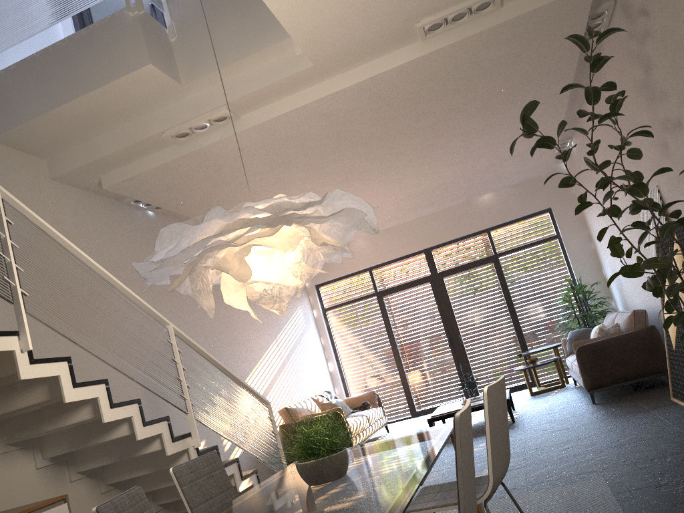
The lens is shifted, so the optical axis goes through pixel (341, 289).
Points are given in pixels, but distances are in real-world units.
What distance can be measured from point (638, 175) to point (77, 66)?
4308mm

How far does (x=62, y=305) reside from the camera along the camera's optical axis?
369 centimetres

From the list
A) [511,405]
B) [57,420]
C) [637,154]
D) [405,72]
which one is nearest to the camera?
[57,420]

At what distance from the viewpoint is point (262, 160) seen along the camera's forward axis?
6.02m

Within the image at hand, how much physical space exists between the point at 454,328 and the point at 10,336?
8.40 meters

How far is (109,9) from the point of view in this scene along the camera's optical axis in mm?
6343

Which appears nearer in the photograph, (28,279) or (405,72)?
(28,279)

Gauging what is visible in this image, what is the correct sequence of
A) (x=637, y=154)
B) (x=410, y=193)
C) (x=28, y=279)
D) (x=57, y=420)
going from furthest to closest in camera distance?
(x=410, y=193) > (x=637, y=154) > (x=57, y=420) > (x=28, y=279)

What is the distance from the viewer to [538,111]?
22.6 feet

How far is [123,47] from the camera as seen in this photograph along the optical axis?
4511 millimetres

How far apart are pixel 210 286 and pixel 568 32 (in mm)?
4172

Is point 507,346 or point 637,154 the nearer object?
point 637,154

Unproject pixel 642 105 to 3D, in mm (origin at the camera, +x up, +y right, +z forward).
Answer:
(1629, 2676, 5259)

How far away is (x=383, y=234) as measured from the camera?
1110cm

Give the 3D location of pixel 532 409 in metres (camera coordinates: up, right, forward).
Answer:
(-1.59, 2.52, 7.84)

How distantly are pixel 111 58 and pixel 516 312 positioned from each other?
801 centimetres

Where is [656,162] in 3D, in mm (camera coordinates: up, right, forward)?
(1150, 2865, 5380)

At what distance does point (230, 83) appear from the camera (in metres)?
4.93

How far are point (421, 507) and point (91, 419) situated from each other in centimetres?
237

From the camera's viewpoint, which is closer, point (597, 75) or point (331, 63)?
point (331, 63)

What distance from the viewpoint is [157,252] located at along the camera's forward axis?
2.44 meters

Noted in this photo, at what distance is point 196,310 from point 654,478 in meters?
5.18

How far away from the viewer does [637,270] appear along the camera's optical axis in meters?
4.96
